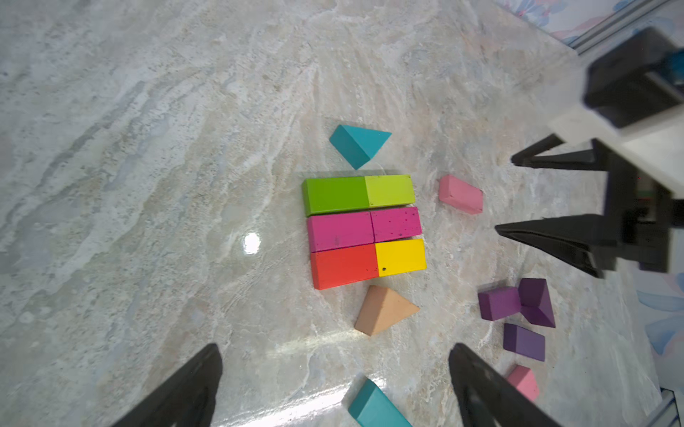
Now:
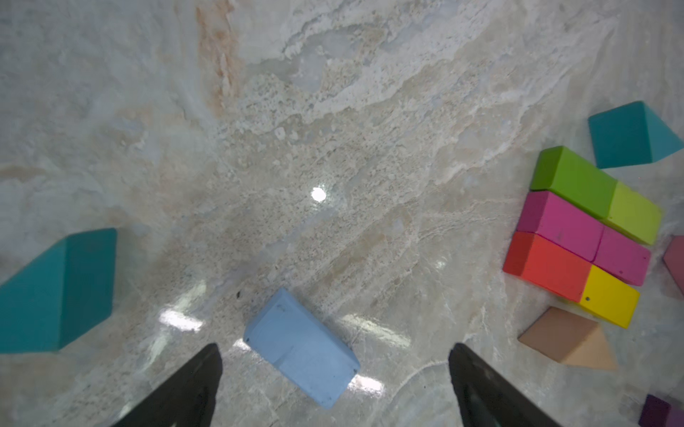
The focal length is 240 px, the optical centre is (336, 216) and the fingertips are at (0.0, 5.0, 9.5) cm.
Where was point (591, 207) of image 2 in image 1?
[353, 206]
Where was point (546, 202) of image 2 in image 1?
[312, 225]
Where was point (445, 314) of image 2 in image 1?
[280, 352]
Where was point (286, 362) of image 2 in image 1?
out of view
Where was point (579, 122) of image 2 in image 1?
[323, 147]
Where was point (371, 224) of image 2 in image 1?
[169, 331]
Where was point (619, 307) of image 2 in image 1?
[412, 258]
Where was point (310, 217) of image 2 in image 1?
[99, 365]
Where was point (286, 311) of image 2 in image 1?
out of view
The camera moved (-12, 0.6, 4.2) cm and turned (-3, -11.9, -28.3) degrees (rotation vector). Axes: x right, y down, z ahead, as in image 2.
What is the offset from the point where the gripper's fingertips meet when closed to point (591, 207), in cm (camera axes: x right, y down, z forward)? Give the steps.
In image 1: (353, 206)
Lens distortion: small
Without the rotation = (353, 206) rotated by (3, 11.9, 28.3) degrees = (409, 215)
Parallax in x = 409 − 591 = -182 px
Pixels from centre = 409 − 336 = 73 px
Depth = (focal length × move right − pixels from centre × move ahead) / parallax = (240 × (-12) − 73 × 4.2) / (-182) = (-2880 − 306.6) / (-182) = -3186.6 / (-182) = 17.5 cm
Right of the camera = (x − centre x) × depth / focal length = (591 − 336) × 17.5 / 240 = 18.6 cm
Down from the camera = (y − centre y) × depth / focal length = (207 − 216) × 17.5 / 240 = -0.7 cm
Offset = (right, down, depth) − fingertips = (18.6, -0.7, 17.5) − (0.0, 5.0, 9.5) = (18.6, -5.7, 8.0) cm
Between the fingers? no
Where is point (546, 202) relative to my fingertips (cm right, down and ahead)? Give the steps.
In image 1: (312, 225)
Lens distortion: small
Without the rotation = (312, 225) rotated by (3, 11.9, 28.3) degrees = (362, 213)
Parallax in x = 362 − 546 = -184 px
Pixels from centre = 362 − 336 = 26 px
Depth = (focal length × move right − pixels from centre × move ahead) / parallax = (240 × (-12) − 26 × 4.2) / (-184) = (-2880 − 109.2) / (-184) = -2989.2 / (-184) = 16.2 cm
Right of the camera = (x − centre x) × depth / focal length = (546 − 336) × 16.2 / 240 = 14.2 cm
Down from the camera = (y − centre y) × depth / focal length = (202 − 216) × 16.2 / 240 = -0.9 cm
Offset = (right, down, depth) − fingertips = (14.2, -0.9, 16.2) − (0.0, 5.0, 9.5) = (14.2, -5.9, 6.7) cm
Between the fingers? no
